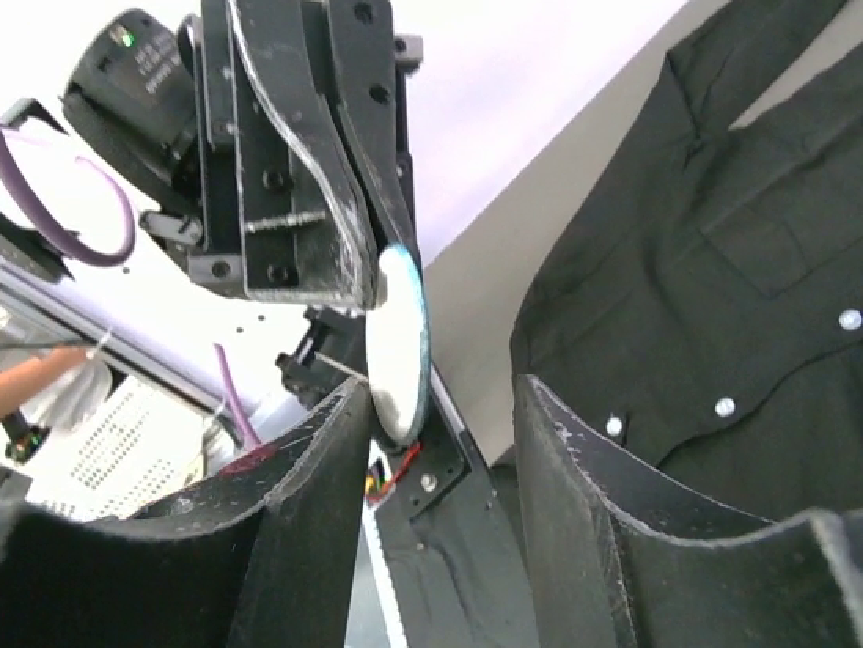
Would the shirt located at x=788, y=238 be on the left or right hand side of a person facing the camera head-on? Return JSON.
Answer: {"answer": "left"}
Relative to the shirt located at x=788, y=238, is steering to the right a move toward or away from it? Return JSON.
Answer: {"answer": "toward"}
